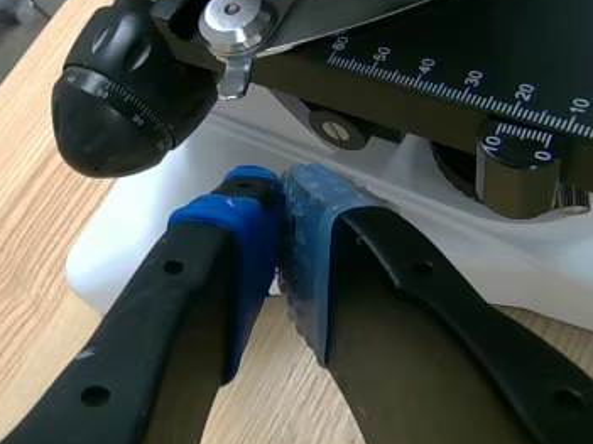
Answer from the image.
Prompt: In terms of depth, which comes first from the camera: the spot at x=472, y=17 or the spot at x=176, y=102?
Response: the spot at x=472, y=17

Prompt: What distance separates the spot at x=249, y=117 from the camera?
Response: 271 mm

Prompt: depth of the spot at x=90, y=230
Response: 310 mm

Prompt: Is the spot at x=504, y=372 nearer to the point the photo was taken from than the spot at x=335, y=397?
Response: yes

